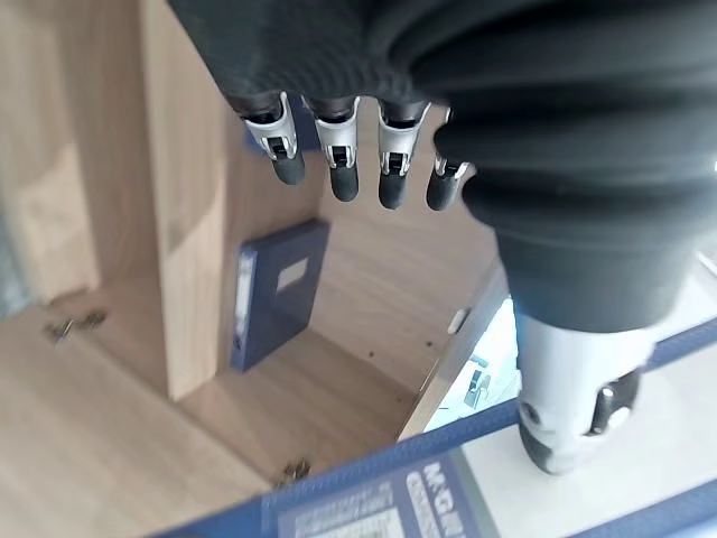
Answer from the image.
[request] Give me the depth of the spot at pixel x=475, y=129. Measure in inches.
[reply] approx. 2.3 in
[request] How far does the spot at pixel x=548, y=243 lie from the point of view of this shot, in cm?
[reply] approx. 6.2 cm
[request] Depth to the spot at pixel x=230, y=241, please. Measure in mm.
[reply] approx. 553 mm
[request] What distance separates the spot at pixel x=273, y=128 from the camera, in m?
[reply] approx. 0.144 m
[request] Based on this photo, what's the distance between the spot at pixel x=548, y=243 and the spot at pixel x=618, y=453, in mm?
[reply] approx. 119 mm
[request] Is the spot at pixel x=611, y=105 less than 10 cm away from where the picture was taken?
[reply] yes
